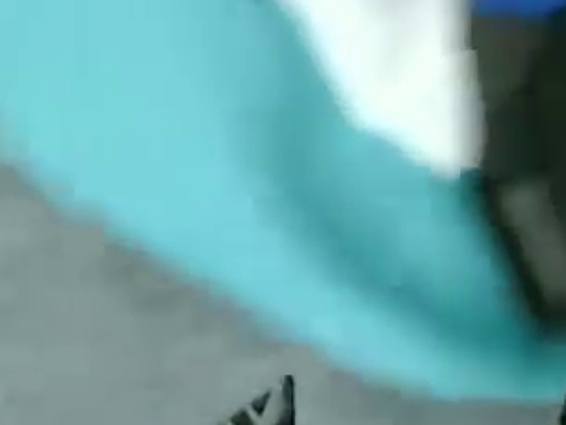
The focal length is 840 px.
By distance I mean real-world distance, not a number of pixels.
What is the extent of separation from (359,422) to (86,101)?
0.410 ft

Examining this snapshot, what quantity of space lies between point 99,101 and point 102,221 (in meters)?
0.040

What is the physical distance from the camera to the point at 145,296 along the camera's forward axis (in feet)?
0.866

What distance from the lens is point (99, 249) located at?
0.269 metres

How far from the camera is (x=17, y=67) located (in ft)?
0.859

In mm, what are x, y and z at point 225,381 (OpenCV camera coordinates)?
(-17, 51, 257)

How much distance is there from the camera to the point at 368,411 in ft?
0.833

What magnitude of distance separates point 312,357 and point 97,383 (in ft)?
0.218

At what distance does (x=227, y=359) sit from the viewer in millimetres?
257

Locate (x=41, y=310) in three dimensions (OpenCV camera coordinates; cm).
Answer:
(-7.5, 3.1, 27.0)

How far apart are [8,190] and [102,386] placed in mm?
68

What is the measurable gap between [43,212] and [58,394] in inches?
2.23

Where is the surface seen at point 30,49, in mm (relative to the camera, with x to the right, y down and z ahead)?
(-74, -48, 260)

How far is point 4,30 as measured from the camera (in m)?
0.263

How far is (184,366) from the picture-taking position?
0.259 metres

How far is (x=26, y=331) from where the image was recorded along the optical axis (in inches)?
10.66

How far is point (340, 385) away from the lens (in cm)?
25.5
